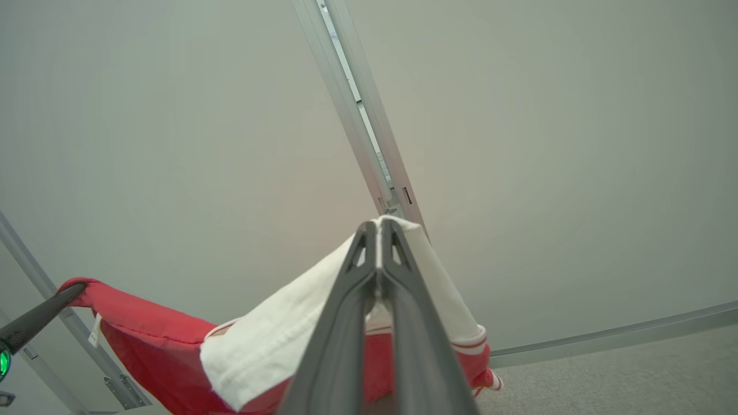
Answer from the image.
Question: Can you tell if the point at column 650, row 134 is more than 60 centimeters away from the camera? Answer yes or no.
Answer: no

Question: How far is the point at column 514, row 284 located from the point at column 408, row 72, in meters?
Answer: Straight line: 0.39 meters.

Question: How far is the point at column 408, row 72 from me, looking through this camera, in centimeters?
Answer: 39 centimeters.

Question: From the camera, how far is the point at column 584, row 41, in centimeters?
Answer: It's roughly 34 centimeters from the lens.

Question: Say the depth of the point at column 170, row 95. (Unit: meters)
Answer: Approximately 0.44 meters.

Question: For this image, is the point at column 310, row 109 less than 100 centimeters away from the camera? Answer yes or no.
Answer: yes

